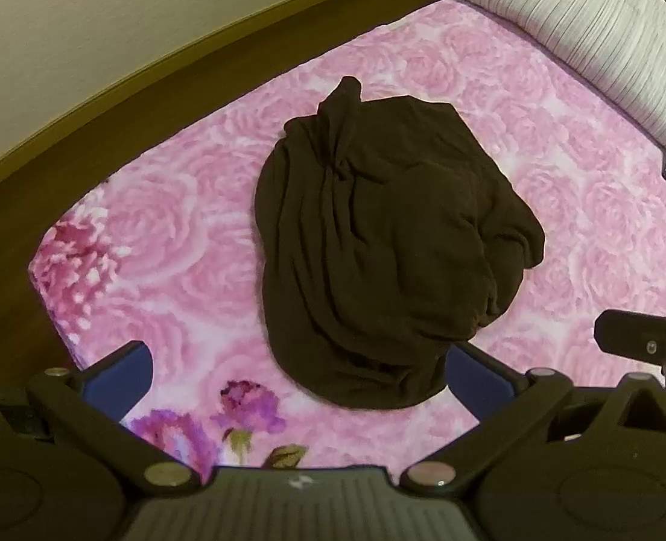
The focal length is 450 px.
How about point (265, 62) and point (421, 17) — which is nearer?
point (421, 17)

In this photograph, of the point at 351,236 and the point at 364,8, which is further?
the point at 364,8

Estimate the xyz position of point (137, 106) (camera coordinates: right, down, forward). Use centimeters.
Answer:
(-56.5, -47.3, 116.1)

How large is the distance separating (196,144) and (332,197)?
0.17 meters

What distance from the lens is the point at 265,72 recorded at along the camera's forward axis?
4.164ft

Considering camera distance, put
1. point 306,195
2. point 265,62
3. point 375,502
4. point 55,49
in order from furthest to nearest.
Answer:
point 265,62
point 55,49
point 306,195
point 375,502

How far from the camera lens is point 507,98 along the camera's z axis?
60.7 cm

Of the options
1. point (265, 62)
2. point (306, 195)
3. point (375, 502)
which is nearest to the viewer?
point (375, 502)

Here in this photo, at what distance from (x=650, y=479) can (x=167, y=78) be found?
4.615 feet

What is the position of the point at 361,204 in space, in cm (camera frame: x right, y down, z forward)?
(2.7, -6.2, 42.2)

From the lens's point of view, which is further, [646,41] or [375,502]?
[646,41]

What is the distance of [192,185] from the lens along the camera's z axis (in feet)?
1.46

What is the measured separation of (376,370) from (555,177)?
1.252ft

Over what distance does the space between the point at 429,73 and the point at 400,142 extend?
174 mm

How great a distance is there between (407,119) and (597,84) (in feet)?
1.38

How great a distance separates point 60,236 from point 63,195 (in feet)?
2.59

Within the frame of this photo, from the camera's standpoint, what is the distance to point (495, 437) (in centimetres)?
6.9

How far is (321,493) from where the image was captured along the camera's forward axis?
0.185ft

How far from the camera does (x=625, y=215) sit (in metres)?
0.54

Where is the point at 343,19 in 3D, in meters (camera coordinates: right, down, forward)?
(0.048, -0.878, 1.415)

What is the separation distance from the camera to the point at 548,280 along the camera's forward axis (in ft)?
1.55

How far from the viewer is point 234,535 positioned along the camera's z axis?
0.05 metres

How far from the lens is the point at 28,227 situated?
0.98 m
